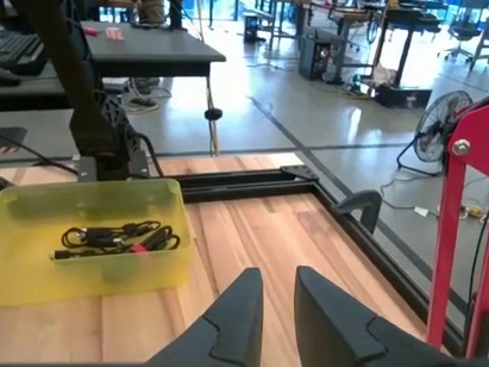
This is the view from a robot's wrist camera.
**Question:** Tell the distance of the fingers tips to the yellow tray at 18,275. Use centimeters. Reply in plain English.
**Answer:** The straight-line distance between the gripper tips and the yellow tray at 18,275 is 42.0 cm.

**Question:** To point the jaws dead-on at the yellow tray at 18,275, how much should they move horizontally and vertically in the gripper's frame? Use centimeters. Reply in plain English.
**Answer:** The sideways and vertical offset from the gripper's axis to the yellow tray at 18,275 is 26.5 cm to the left and 15.8 cm down.

